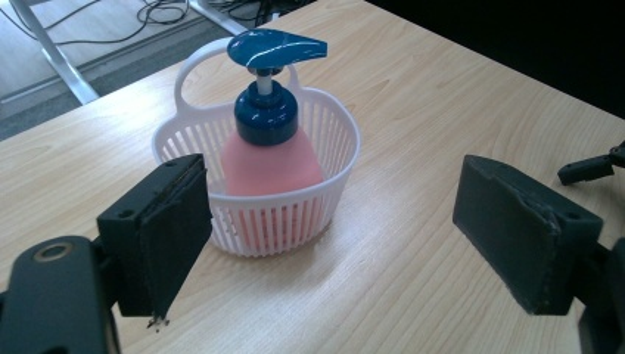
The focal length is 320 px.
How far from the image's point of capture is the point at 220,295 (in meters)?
0.25

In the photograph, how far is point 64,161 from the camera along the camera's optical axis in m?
0.32

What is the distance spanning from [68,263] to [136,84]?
0.40 metres

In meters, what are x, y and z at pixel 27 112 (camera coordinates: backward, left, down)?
(-1.259, 1.132, -0.256)

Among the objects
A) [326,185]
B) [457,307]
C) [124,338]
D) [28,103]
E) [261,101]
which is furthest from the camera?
[28,103]

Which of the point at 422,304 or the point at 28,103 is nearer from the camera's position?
the point at 422,304

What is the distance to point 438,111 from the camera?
0.38 m

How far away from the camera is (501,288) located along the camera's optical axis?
0.26 m

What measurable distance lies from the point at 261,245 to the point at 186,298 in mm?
72

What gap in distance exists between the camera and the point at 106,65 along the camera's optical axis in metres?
1.46

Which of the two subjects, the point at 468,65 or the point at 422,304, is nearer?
the point at 422,304

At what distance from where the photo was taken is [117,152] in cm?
33.1

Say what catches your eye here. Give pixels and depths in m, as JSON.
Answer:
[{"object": "pink bottle", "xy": [271, 158], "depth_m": 0.192}, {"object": "blue pump", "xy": [276, 47], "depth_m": 0.151}, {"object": "white basket", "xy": [258, 214], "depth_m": 0.205}]

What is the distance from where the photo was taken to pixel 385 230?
0.29m

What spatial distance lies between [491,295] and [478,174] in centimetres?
21.3

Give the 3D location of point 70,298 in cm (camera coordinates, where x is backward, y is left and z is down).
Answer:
(-5.3, 4.1, 2.0)

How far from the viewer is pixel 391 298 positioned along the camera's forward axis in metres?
0.25

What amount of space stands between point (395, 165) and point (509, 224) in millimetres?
256
